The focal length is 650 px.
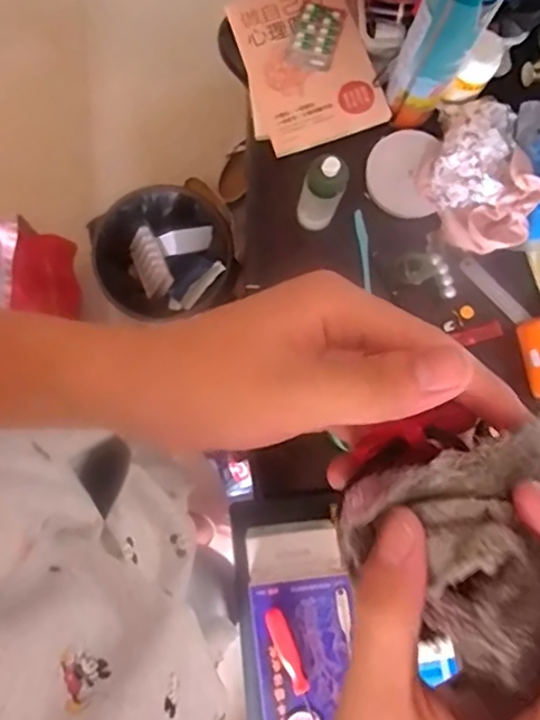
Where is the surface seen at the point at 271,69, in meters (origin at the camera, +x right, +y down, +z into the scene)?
(0.002, -0.359, 0.772)

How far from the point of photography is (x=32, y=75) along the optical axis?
200.7 centimetres

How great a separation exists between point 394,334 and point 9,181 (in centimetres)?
237.1

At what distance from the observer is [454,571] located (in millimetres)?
205

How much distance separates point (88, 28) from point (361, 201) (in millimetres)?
1556

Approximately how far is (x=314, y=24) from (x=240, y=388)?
698mm

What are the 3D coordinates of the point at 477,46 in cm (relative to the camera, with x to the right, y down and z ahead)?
(22.5, -34.0, 68.1)

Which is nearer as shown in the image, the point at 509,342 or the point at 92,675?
the point at 92,675

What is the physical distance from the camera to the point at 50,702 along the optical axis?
293mm

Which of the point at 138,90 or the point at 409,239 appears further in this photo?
the point at 138,90

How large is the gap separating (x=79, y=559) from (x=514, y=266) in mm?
619

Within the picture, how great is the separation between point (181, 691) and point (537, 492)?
0.776ft

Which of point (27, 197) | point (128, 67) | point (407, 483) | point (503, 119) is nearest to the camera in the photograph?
point (407, 483)

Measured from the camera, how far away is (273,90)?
0.77 meters

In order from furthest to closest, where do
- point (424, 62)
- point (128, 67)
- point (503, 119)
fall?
point (128, 67)
point (503, 119)
point (424, 62)

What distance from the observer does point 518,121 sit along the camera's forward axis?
72.5 centimetres

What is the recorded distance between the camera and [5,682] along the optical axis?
0.25 m

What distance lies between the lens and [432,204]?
0.77 m

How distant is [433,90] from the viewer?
69.9 centimetres

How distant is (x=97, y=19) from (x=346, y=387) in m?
2.06

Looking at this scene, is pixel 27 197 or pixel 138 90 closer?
pixel 138 90

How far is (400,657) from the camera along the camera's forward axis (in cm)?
20.7

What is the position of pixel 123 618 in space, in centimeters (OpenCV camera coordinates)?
(-8.0, 13.9, 36.4)
